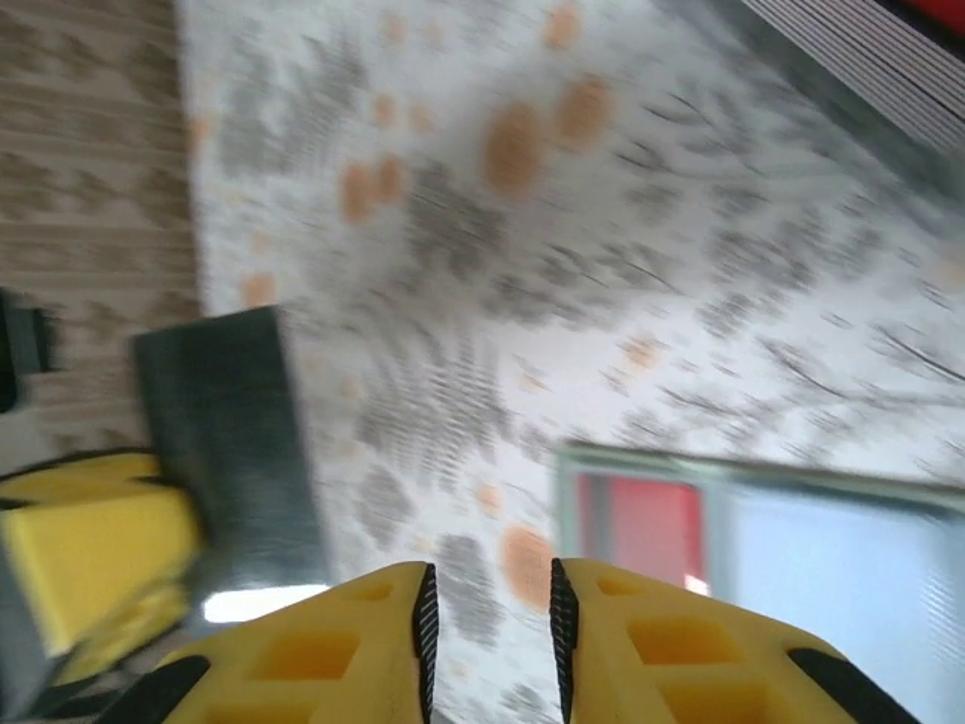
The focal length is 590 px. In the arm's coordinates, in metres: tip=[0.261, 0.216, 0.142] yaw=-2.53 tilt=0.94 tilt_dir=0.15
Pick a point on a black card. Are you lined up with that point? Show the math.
Black card: at (228, 438)
Where the gripper would land if it went straight down: (827, 454)
Error right in the picture ~ -0.070 m
Error up in the picture ~ 0.016 m
Picture right, in the arm's axes = (cos(yaw), sin(yaw)) = (cos(-2.53), sin(-2.53)) = (-0.819, -0.574)
Picture up, in the arm's axes = (-sin(yaw), cos(yaw)) = (0.574, -0.819)
Move = error right * picture right + error up * picture up = -0.070 * (-0.819, -0.574) + 0.016 * (0.574, -0.819) = (0.067, 0.027) m
Goal = tip + move = (0.261, 0.216) + (0.067, 0.027) = (0.328, 0.243) m
Distance to move = sqrt(0.067**2 + 0.027**2) = 0.072 m
Lined up (within 0.02 m)? 0.072 >= 0.02, so no
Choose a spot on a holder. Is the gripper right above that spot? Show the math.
Holder: at (786, 527)
Where the gripper would land if it went straight down: (827, 454)
Error right in the picture ~ -0.010 m
Error up in the picture ~ -0.025 m
Picture right, in the arm's axes = (cos(yaw), sin(yaw)) = (cos(-2.53), sin(-2.53)) = (-0.819, -0.574)
Picture up, in the arm's axes = (-sin(yaw), cos(yaw)) = (0.574, -0.819)
Move = error right * picture right + error up * picture up = -0.010 * (-0.819, -0.574) + (-0.025) * (0.574, -0.819) = (-0.006, 0.026) m
Goal = tip + move = (0.261, 0.216) + (-0.006, 0.026) = (0.255, 0.242) m
Distance to move = sqrt((-0.006)**2 + 0.026**2) = 0.027 m
Lined up (within 0.02 m)? 0.027 >= 0.02, so no
